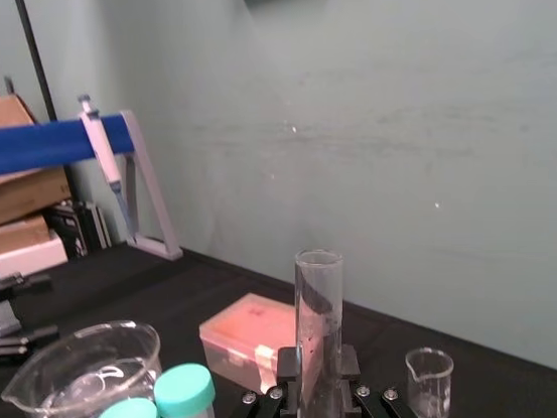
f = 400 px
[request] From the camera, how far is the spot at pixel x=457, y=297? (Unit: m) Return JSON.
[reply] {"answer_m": 0.726}
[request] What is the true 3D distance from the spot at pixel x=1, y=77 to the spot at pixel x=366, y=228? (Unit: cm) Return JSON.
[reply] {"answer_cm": 223.9}
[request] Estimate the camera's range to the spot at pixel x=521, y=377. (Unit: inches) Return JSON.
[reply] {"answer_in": 14.4}
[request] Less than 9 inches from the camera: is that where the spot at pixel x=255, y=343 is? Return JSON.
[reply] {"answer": false}
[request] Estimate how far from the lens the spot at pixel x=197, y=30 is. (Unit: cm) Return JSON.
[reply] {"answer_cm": 100.1}
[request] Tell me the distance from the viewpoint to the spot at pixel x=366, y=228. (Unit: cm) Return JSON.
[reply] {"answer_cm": 82.4}
